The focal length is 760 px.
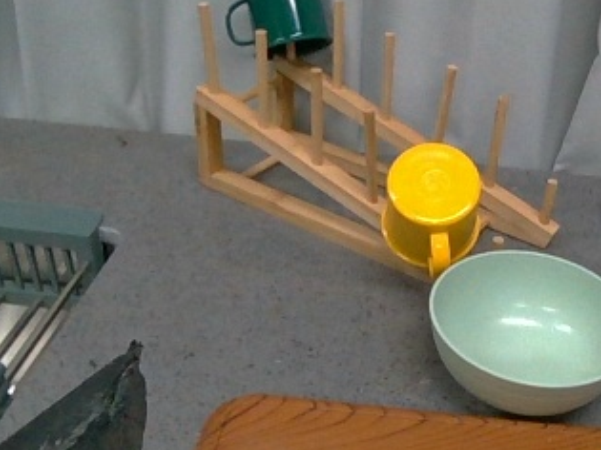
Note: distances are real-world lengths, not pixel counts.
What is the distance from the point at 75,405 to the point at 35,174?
0.735 m

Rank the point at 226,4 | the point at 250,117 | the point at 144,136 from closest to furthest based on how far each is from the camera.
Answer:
the point at 250,117 → the point at 226,4 → the point at 144,136

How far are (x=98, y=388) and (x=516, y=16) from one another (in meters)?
0.673

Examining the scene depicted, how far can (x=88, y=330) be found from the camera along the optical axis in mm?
574

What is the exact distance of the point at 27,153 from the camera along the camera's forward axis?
81.7 cm

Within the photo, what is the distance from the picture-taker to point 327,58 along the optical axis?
29.55 inches

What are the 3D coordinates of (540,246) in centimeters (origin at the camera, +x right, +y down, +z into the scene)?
(21.4, 2.0, 65.9)

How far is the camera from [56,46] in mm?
821

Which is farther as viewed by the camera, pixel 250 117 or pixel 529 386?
pixel 250 117

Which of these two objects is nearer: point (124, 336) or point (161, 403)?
point (161, 403)

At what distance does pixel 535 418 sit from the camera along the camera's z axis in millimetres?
487

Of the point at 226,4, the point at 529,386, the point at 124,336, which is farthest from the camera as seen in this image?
the point at 226,4

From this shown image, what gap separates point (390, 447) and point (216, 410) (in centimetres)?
11.3

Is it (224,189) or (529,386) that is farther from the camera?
(224,189)

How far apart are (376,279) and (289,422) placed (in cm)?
18.0

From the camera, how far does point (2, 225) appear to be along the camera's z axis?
0.688 metres

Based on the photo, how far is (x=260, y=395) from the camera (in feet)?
1.634

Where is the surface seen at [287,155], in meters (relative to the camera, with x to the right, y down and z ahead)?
(-0.010, -0.059, 0.659)

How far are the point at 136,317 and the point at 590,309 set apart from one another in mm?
336

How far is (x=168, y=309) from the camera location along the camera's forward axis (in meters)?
0.593

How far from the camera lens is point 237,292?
61.1 cm

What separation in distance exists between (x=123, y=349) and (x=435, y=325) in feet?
0.741

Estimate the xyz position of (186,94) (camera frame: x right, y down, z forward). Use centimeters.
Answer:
(-11.9, -13.8, 82.8)
